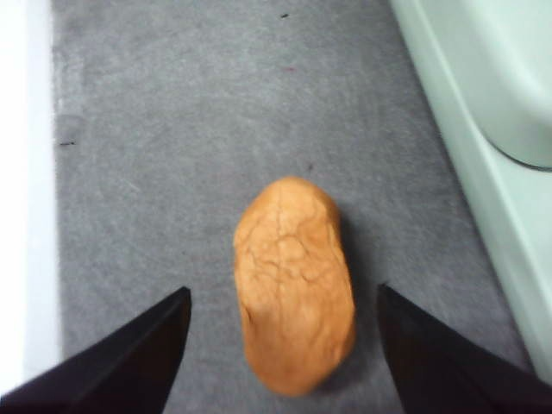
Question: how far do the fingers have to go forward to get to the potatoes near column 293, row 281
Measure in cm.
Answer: The potatoes near column 293, row 281 is 2.8cm ahead.

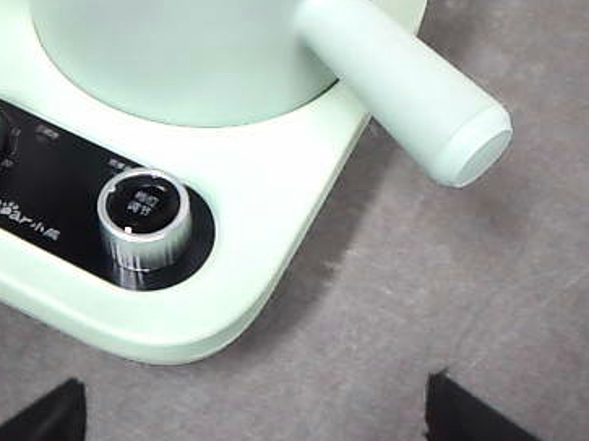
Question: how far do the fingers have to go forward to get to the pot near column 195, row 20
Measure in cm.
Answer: The pot near column 195, row 20 is 16.4cm ahead.

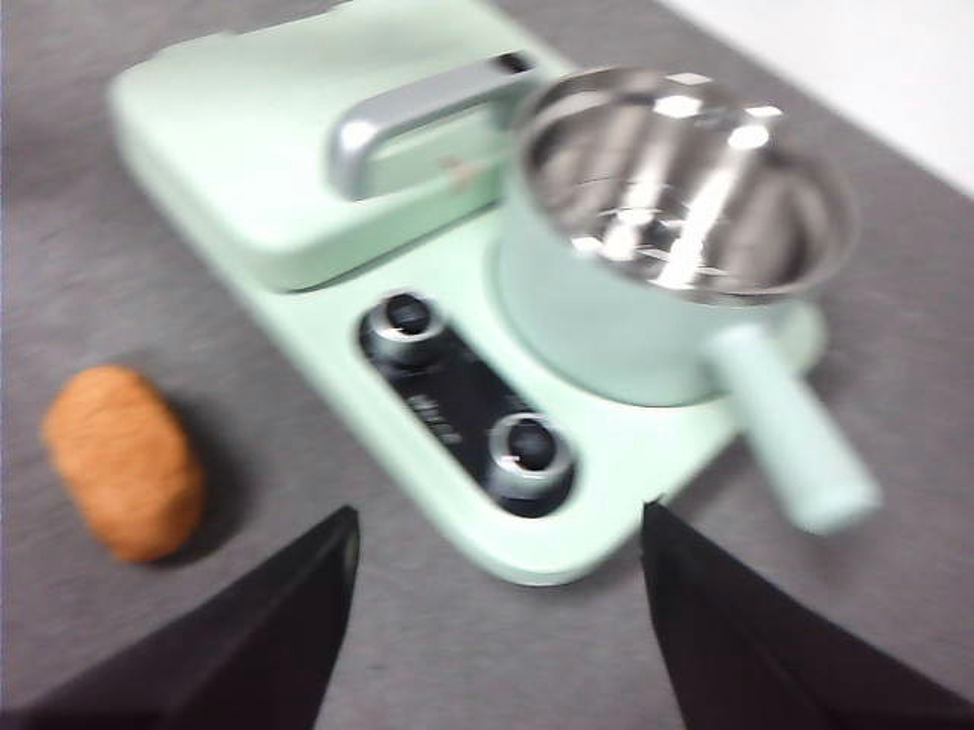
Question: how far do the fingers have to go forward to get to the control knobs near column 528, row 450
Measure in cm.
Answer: The control knobs near column 528, row 450 is 15.5cm ahead.

